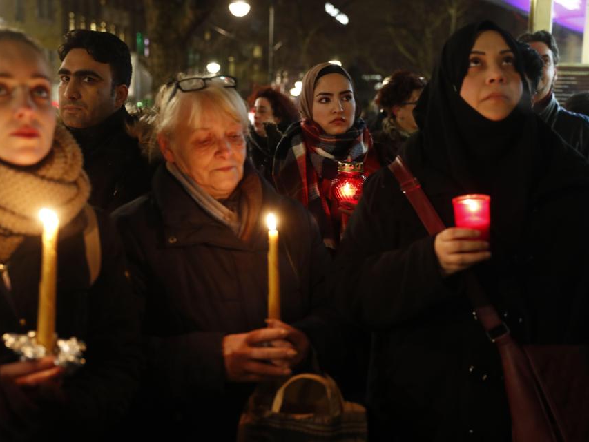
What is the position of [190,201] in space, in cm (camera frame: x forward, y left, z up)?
(291, 45, 8)

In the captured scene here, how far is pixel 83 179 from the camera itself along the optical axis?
229 centimetres

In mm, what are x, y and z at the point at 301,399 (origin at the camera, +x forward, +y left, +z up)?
(2451, -25, -647)

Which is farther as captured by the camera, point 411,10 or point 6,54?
point 411,10

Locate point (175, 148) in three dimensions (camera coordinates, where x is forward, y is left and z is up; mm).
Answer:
(3070, 543, 328)

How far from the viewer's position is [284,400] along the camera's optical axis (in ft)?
7.95

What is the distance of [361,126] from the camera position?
543cm

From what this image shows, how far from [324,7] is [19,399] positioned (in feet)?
132

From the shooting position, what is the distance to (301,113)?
5.80 metres

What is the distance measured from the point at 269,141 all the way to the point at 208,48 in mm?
46828

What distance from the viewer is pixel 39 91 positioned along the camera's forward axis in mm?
2160

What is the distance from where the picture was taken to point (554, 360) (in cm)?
242

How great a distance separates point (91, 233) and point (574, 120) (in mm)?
4313

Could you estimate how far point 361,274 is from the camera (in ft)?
9.07

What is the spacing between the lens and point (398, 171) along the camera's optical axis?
2.82 meters

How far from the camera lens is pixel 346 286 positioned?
280cm

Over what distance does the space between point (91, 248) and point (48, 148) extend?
356 mm

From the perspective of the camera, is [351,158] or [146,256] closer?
[146,256]

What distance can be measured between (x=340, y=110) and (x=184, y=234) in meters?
2.81

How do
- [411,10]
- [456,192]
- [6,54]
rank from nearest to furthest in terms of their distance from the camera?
[6,54]
[456,192]
[411,10]

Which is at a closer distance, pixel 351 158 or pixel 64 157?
pixel 64 157

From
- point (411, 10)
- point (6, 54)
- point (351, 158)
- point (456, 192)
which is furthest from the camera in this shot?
point (411, 10)

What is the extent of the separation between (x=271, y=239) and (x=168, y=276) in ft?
2.15
